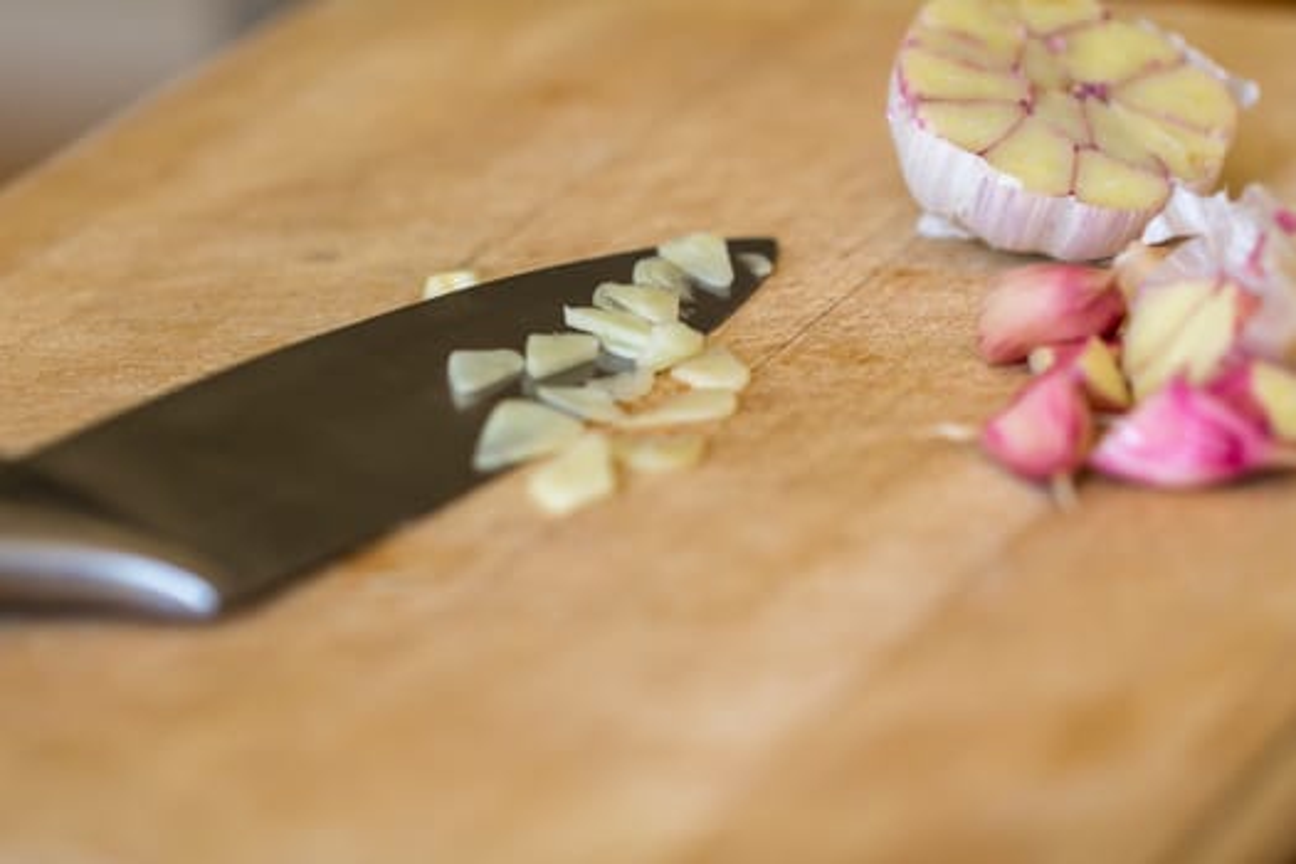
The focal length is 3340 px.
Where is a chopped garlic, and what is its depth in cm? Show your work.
Location: (685, 411)
Edge pixels: (623, 423), (736, 398)
Span in pixels = sqrt((736 - 623)^2 + (423 - 398)^2) = 116 px
Physical span ≈ 1.5 cm
Distance from the camera = focal length * physical span / span in pixels = 3340 * 1.5 / 116 = 43.2 cm
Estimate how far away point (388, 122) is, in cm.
53.3
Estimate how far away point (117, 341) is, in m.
0.462
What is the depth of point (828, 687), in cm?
38.2
